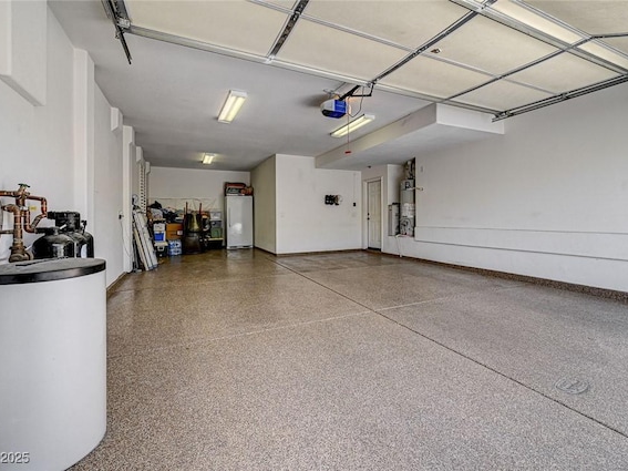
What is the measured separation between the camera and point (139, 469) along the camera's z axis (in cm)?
130

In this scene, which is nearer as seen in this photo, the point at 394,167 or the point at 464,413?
the point at 464,413

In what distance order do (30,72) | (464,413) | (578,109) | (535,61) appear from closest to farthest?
(464,413) < (30,72) < (535,61) < (578,109)

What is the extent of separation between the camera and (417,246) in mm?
7524

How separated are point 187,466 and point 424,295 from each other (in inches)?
140

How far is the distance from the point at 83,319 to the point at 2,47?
1855 millimetres

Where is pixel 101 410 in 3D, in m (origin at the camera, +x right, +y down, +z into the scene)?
(-1.02, 0.84, 1.46)

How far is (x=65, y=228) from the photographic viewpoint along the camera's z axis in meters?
2.51

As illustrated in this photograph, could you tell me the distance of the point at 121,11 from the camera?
2.50 metres

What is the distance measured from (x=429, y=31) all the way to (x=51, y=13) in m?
3.42

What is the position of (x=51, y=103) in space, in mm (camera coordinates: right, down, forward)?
(-2389, -1203, 2789)

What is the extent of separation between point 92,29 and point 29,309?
308 centimetres

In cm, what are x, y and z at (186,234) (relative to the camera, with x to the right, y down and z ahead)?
(-407, -4, 969)

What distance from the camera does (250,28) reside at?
2.72 metres

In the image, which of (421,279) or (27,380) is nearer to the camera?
(27,380)

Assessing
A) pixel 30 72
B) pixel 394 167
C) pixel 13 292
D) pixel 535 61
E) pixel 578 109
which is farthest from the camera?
pixel 394 167

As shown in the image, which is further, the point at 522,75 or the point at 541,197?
the point at 541,197

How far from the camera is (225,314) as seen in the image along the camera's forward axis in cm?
341

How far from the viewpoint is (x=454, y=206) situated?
640 cm

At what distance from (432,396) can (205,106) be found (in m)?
5.12

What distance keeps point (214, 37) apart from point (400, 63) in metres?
1.98

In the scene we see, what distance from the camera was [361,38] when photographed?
286 cm

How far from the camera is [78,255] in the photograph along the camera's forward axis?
249 cm
